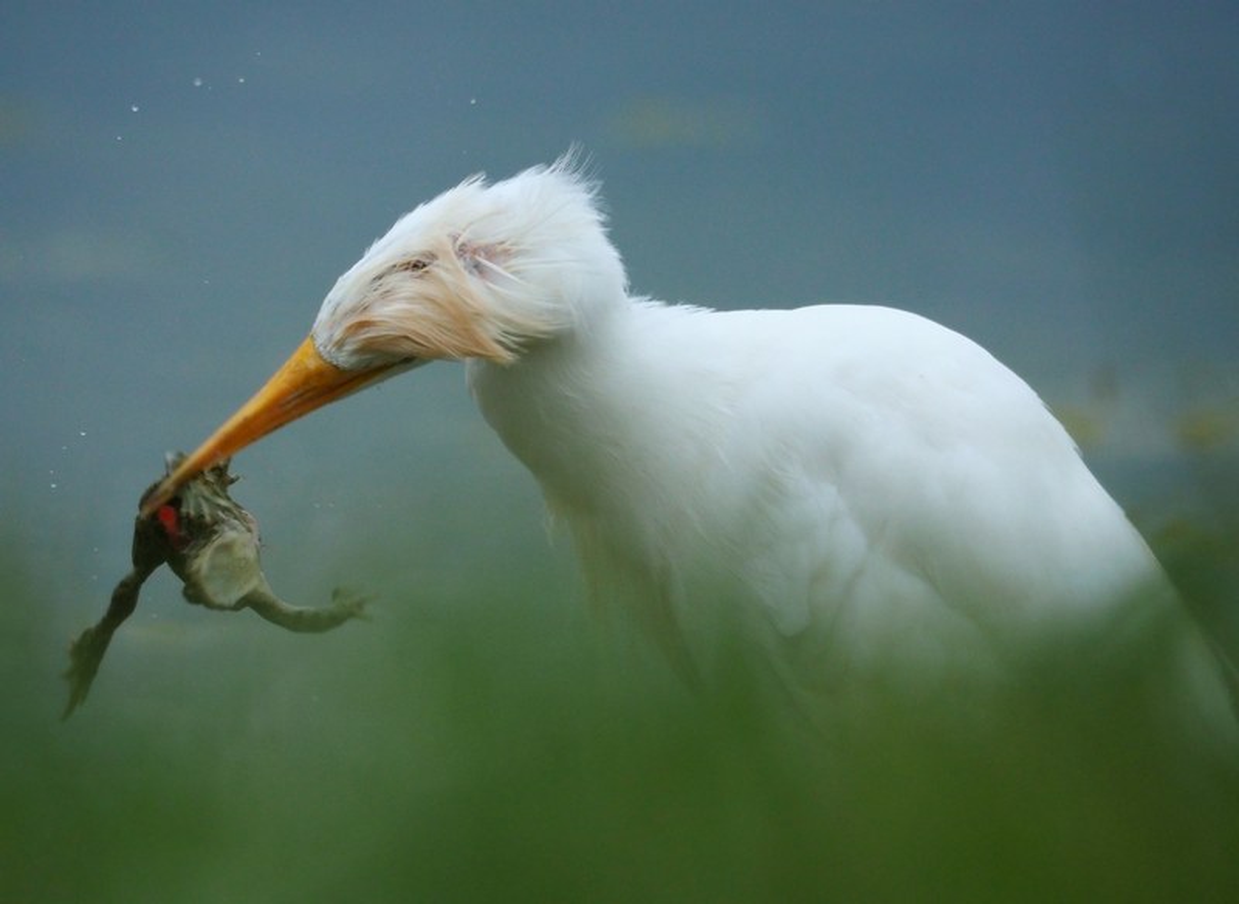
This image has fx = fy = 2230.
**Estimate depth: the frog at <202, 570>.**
21.1 in

